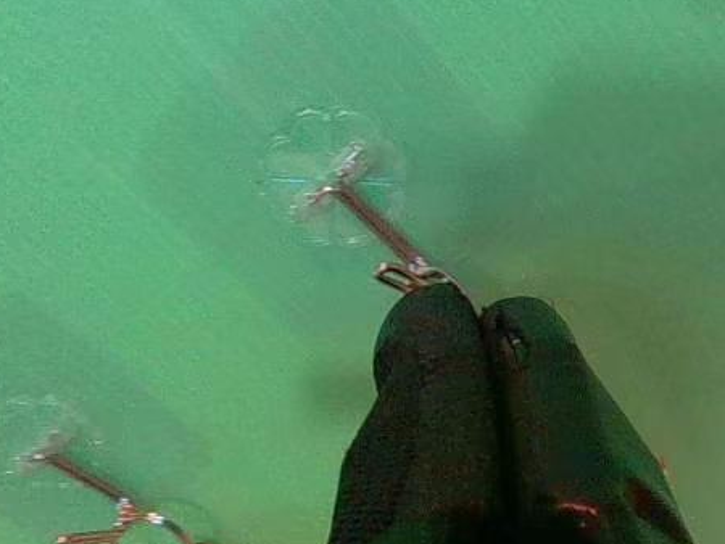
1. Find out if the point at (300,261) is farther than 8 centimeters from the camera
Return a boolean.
True
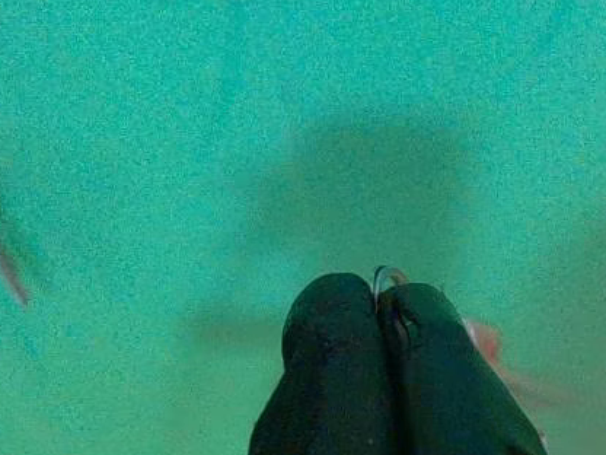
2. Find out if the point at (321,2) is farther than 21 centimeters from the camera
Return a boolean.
False
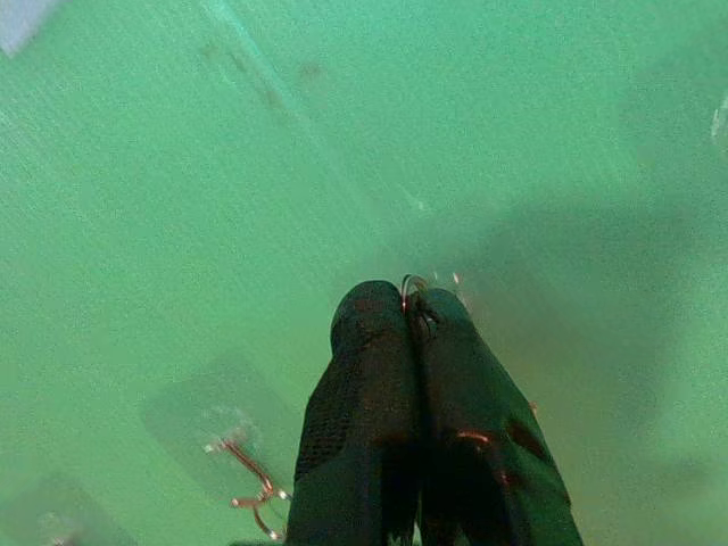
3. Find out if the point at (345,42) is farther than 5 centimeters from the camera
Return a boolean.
True
